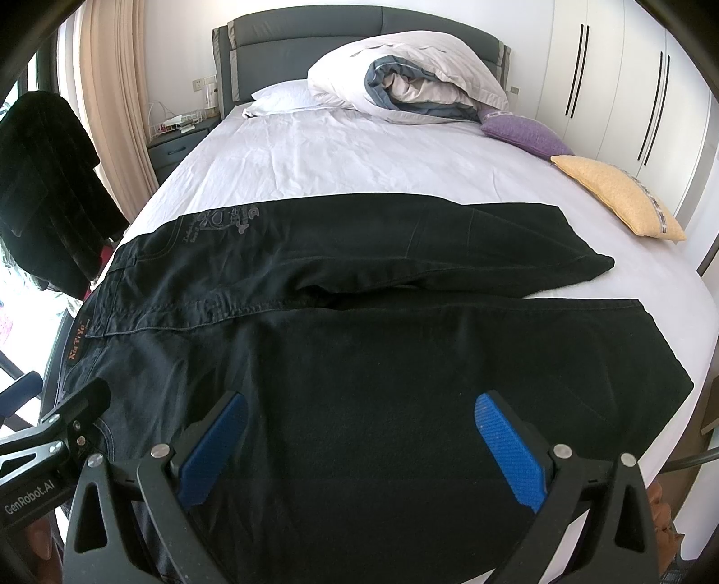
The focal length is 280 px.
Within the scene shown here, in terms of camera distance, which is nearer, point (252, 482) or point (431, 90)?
point (252, 482)

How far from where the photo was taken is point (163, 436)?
139mm

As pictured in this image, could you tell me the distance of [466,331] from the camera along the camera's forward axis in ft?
0.699

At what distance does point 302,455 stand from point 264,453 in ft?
0.080

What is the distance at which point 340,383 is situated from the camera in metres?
0.181

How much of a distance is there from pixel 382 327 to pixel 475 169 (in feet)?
1.729

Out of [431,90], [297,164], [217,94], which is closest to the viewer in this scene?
[297,164]

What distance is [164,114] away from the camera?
1452 millimetres

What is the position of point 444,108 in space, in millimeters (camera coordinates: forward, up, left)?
(941, 774, -351)

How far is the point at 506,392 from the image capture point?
179mm

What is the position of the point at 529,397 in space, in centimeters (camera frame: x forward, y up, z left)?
(17.6, -8.0, -13.4)

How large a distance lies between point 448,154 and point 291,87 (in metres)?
1.131

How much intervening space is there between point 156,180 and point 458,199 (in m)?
1.967

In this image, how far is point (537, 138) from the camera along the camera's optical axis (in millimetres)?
758

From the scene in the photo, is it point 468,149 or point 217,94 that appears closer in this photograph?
point 468,149

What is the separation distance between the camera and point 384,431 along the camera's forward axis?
0.517 ft

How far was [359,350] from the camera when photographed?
0.199m

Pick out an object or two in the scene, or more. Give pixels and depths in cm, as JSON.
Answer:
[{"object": "bed", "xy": [360, 151], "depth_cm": 57.4}]
